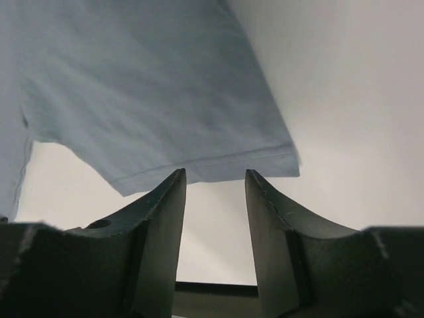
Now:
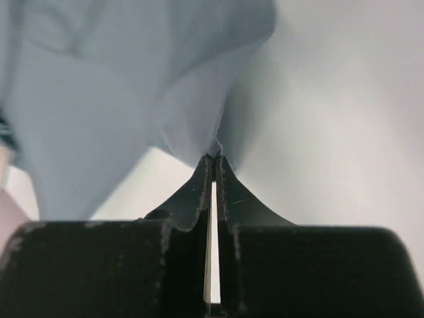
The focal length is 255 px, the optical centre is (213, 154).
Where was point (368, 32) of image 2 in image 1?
out of view
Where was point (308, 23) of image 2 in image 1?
out of view
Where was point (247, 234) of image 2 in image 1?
on the gripper
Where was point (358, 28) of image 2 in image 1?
out of view
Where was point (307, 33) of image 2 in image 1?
out of view
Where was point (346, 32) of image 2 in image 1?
out of view
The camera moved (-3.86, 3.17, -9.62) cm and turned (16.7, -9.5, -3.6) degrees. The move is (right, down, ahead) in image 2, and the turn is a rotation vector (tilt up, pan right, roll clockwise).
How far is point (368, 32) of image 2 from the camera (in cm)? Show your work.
Match in image 1: out of view, so can't triangulate
Depth ≈ 18.6 cm
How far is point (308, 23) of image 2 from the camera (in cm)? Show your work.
Match in image 1: out of view, so can't triangulate
Depth ≈ 19.9 cm
